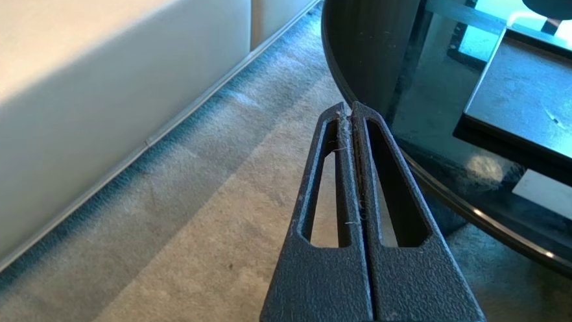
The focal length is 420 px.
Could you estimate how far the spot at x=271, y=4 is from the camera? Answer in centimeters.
106.0 centimetres
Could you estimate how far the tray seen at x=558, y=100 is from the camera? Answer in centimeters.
54.7 centimetres
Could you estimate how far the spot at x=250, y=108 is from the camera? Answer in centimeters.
119.3 centimetres
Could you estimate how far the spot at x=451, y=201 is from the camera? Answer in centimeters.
44.8 centimetres
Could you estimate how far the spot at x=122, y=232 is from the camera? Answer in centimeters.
91.3 centimetres
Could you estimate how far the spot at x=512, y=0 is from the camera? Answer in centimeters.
73.1 centimetres
